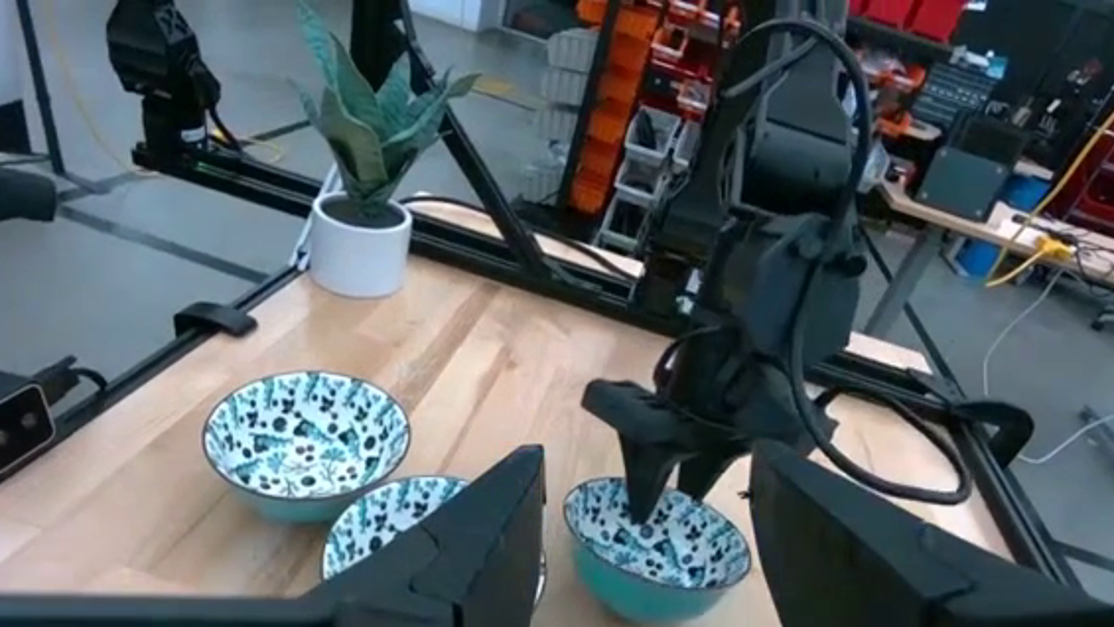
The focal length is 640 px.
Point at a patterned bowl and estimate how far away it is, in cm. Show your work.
Pixel: (401, 503)
Endpoints: (324, 553), (440, 476)
Size in the image = sqrt((440 - 324)**2 + (553 - 476)**2) = 139 px
True size ~ 7.9 cm
Depth = focal length * true size / size in the image = 640 * 7.9 / 139 = 36.4 cm
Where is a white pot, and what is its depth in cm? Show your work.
Pixel: (355, 247)
Endpoints: (310, 238), (407, 254)
Size in the image = sqrt((407 - 310)**2 + (254 - 238)**2) = 98 px
True size ~ 9.4 cm
Depth = focal length * true size / size in the image = 640 * 9.4 / 98 = 61.4 cm
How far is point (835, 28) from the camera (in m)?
0.422
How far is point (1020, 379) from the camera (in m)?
3.343
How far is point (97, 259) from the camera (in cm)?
209.5
